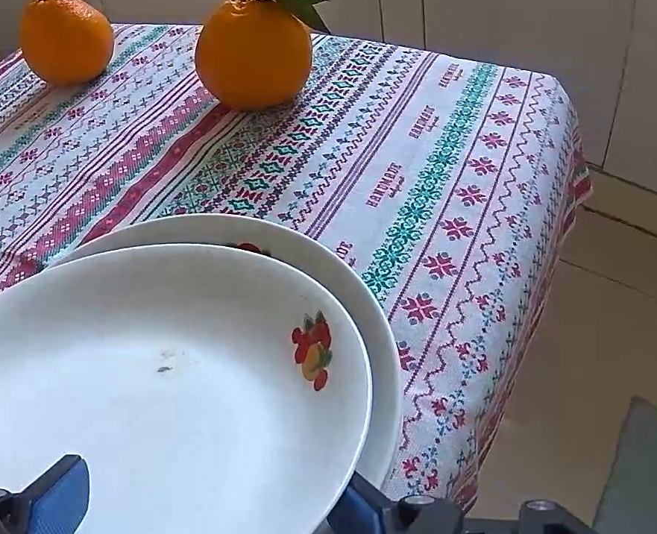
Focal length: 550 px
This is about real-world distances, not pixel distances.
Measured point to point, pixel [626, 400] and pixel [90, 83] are 85.3 centimeters apart.
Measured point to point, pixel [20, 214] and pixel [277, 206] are 17.3 centimeters apart.
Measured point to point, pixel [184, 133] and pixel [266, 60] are 7.7 centimeters apart.
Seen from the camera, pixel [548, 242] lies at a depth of 31.4 centimeters.
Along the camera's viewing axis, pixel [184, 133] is 36.5 centimeters out.
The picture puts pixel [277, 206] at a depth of 30.7 centimeters.
